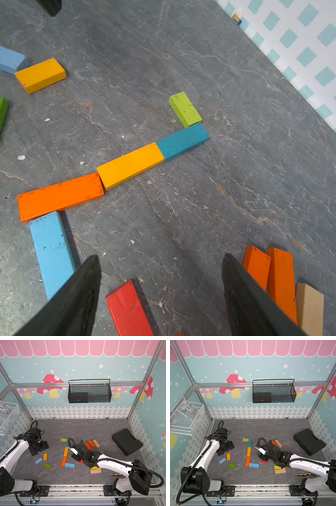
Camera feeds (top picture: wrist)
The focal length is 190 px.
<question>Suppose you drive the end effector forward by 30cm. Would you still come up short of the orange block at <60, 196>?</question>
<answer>No</answer>
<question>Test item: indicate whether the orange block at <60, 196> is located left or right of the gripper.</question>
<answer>My answer: left.</answer>
